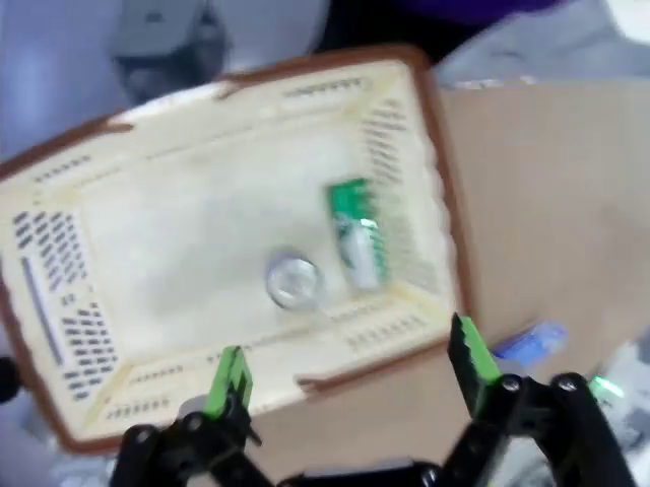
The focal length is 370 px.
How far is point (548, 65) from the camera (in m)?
1.381
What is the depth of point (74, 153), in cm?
24.2
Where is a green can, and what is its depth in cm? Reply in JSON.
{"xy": [353, 232], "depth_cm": 41.9}
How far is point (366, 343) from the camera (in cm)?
32.6
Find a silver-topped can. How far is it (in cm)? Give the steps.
Position in the image: (291, 279)
Endpoints: (266, 281), (320, 281)
Size in pixels = 320 − 266 = 54 px
Real size ≈ 4.9 cm
Distance = focal length × real size / size in pixels = 370 × 4.9 / 54 = 33.6 cm
